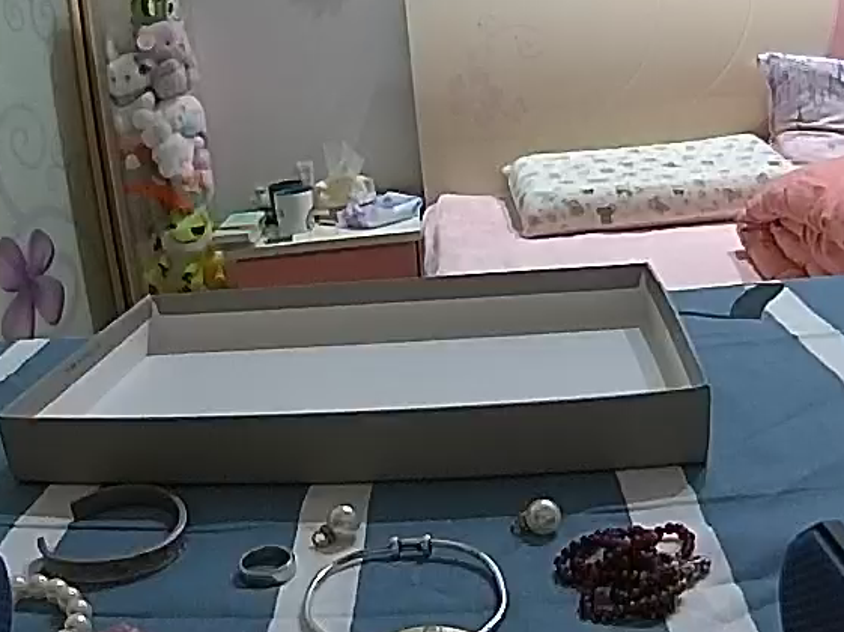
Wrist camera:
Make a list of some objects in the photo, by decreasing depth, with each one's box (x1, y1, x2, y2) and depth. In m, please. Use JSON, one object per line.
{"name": "pink blanket", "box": [424, 194, 758, 289], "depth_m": 2.086}
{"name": "white patterned pillow", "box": [505, 134, 791, 236], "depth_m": 1.981}
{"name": "silver ring", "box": [236, 545, 296, 587], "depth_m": 0.336}
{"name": "black bangle", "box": [38, 485, 188, 590], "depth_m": 0.331}
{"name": "dark red bead bracelet", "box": [555, 522, 712, 624], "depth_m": 0.293}

